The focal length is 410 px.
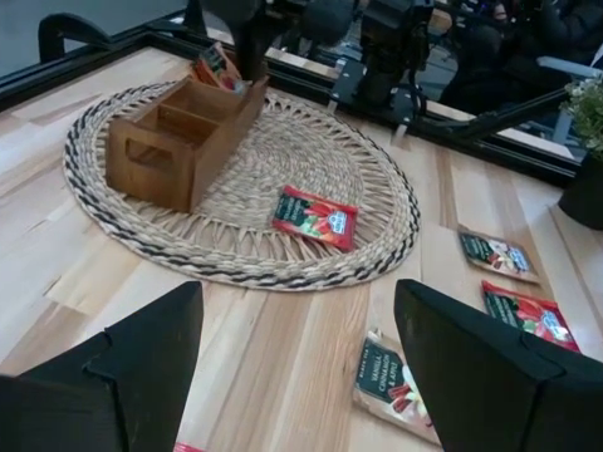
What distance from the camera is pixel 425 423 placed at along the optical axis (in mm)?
262

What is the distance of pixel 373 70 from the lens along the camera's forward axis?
1.954 feet

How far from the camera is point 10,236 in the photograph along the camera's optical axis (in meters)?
0.282

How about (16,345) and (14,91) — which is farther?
(14,91)

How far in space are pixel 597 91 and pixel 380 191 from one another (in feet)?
0.895

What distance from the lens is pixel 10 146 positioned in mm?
357

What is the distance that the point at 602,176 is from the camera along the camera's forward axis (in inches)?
19.95

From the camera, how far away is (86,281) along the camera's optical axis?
0.893 ft

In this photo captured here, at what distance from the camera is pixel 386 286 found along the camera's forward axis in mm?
355

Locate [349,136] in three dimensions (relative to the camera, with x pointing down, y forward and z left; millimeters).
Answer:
(-120, 552, -63)

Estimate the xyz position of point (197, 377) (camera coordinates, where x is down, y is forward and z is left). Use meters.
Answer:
(0.093, 0.244, 0.064)

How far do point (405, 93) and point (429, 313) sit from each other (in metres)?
0.635

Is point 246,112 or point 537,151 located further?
point 537,151

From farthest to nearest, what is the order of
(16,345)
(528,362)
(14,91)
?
(14,91)
(16,345)
(528,362)

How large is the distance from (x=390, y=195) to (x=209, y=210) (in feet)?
0.687

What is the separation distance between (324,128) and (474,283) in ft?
0.909

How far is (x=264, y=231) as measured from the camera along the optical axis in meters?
0.359

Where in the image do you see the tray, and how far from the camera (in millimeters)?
(168, 143), 308 millimeters
